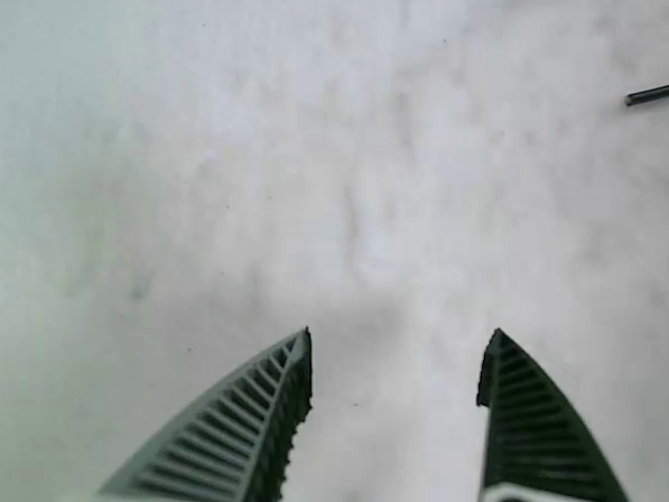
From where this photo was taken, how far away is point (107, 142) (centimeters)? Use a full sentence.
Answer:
Relative to the camera, point (107, 142) sits at a depth of 18.8 cm.
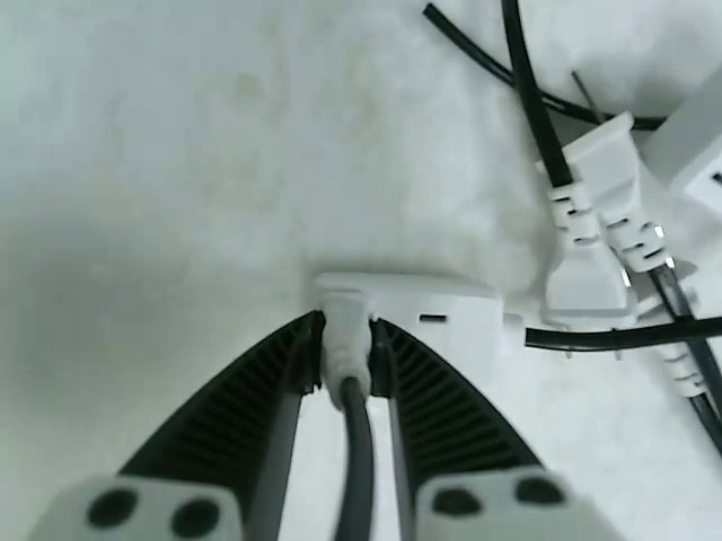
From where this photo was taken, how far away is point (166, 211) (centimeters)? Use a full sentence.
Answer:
Relative to the camera, point (166, 211) sits at a depth of 12.5 cm.
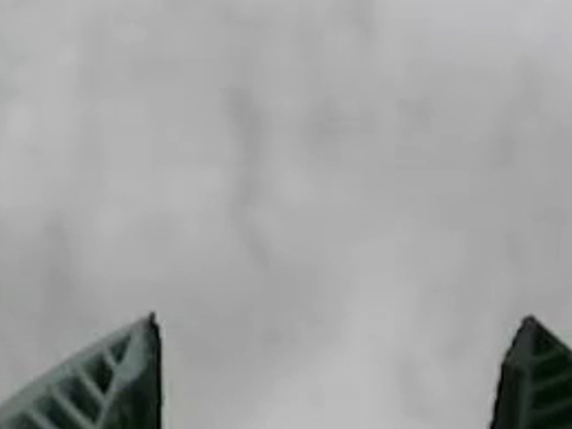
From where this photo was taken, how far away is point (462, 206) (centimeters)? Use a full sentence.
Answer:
Relative to the camera, point (462, 206) sits at a depth of 16.7 cm.
